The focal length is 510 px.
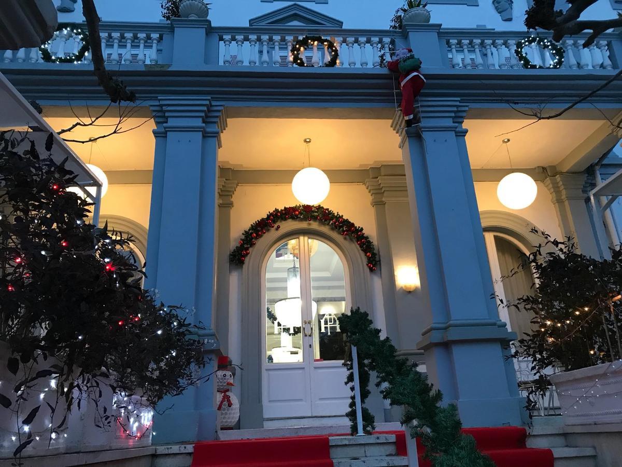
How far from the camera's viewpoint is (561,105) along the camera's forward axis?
651 centimetres

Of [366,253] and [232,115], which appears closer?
[232,115]

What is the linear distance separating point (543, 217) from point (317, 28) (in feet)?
15.2

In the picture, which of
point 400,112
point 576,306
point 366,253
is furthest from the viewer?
point 366,253

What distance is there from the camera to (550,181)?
822 cm

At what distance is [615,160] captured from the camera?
8.20 metres

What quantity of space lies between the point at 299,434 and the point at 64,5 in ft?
27.8

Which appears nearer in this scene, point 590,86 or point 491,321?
point 491,321

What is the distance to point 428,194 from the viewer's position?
5.87 meters

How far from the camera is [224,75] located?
19.9 feet

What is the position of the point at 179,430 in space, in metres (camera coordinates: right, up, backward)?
(-1.18, -1.76, -4.57)

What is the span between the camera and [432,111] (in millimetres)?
6137

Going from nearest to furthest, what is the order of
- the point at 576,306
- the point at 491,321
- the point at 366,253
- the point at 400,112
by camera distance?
the point at 576,306
the point at 491,321
the point at 400,112
the point at 366,253

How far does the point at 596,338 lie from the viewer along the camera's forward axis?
3580 mm

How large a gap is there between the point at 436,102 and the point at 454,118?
0.30 meters

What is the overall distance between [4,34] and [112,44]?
14.7 ft

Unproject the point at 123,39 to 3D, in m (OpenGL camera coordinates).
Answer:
(-2.37, 2.44, -6.48)

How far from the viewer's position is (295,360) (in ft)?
23.9

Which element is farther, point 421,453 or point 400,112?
point 400,112

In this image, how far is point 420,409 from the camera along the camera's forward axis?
2062mm

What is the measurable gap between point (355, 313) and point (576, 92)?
5.13 m

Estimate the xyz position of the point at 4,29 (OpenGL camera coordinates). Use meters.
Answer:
(-1.40, 0.93, -2.35)

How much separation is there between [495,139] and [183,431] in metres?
5.76
